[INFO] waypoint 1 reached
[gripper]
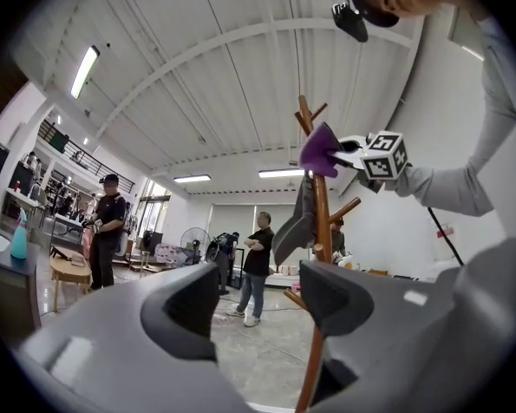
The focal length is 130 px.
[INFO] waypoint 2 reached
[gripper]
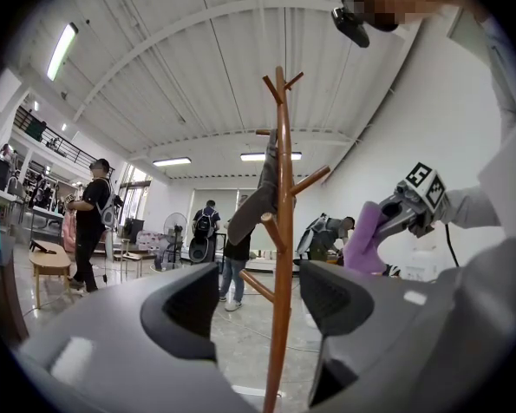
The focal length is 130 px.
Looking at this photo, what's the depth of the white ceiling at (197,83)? 1.24 m.
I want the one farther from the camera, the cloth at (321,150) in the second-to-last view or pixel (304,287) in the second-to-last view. The cloth at (321,150) in the second-to-last view.
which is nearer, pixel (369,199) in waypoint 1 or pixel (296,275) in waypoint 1 Pixel (369,199) in waypoint 1.
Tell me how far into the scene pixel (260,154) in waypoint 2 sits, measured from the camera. 2.31 m.
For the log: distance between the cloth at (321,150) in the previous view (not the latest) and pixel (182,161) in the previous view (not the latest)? 3.43 m.
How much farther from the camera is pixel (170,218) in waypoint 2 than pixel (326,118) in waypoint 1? 1.40 m.
